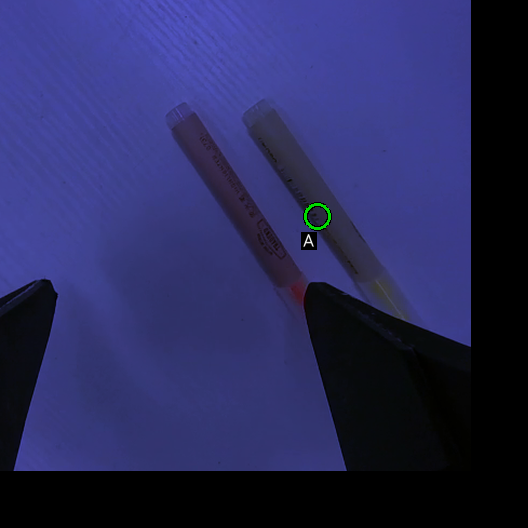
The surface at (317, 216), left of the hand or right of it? Right, as far as I can tell.
